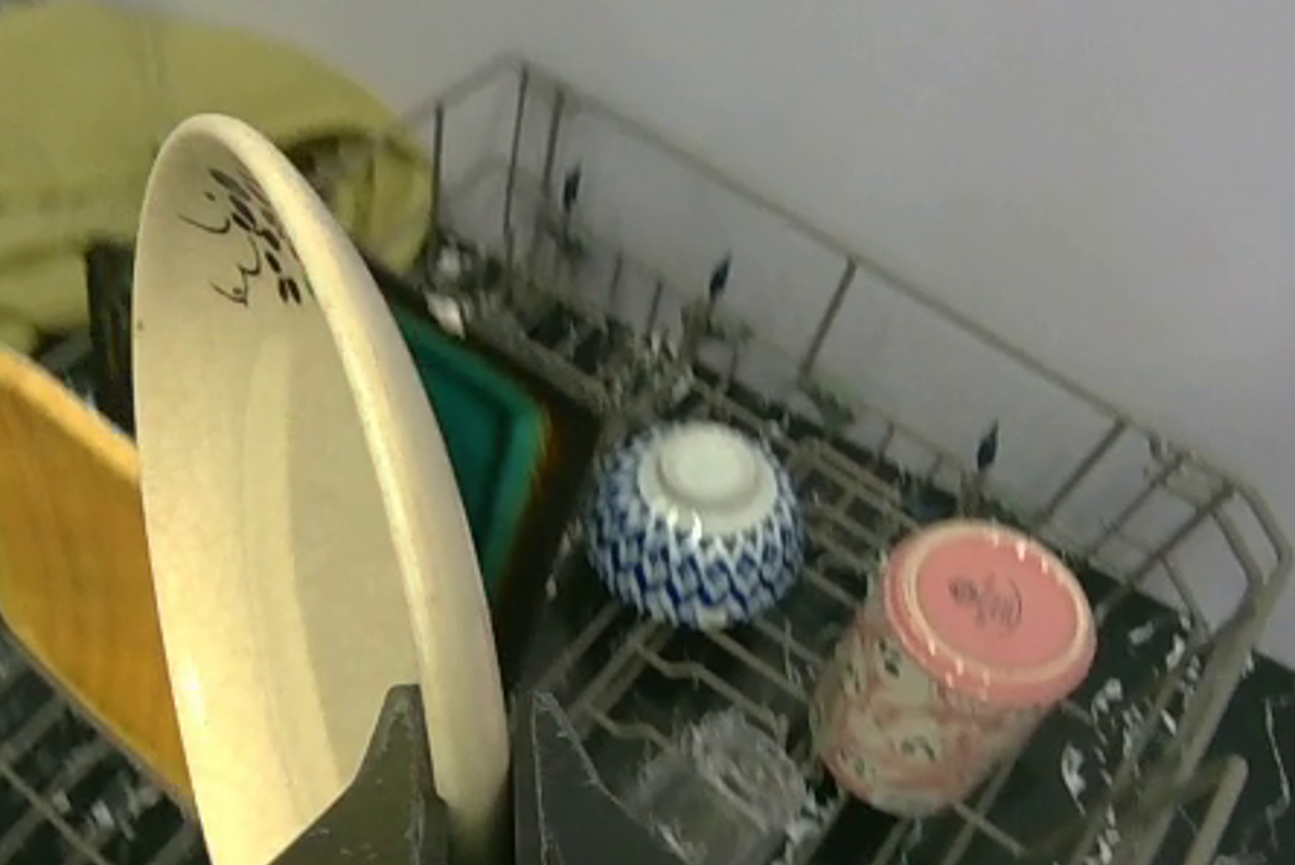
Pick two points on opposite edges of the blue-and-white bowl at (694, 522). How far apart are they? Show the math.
Actual size: about 10.2 cm
Edges: (695, 423), (695, 624)
Size in pixels = 624 - 423 = 201 px
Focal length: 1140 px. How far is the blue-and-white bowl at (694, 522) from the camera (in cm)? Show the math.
Depth = focal length * actual size / size in pixels = 1140 * 10.2 / 201 = 57.9 cm
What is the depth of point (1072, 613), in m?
0.458
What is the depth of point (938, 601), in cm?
46.0
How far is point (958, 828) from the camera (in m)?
0.574
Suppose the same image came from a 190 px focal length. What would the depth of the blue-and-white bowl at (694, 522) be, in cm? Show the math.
Depth = focal length * actual size / size in pixels = 190 * 10.2 / 201 = 9.6 cm
